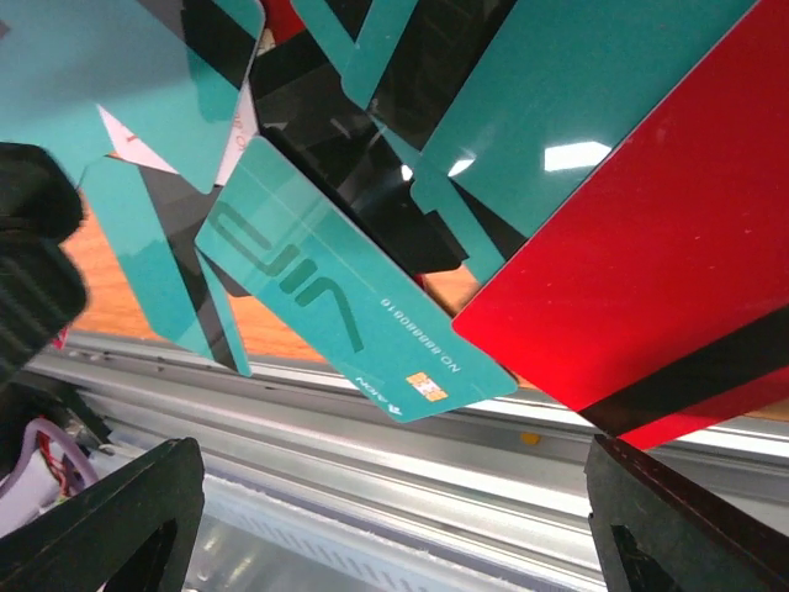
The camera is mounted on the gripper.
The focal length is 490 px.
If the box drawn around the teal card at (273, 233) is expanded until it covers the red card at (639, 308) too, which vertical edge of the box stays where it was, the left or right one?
left

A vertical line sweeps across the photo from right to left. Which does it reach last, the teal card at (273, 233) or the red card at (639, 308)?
the teal card

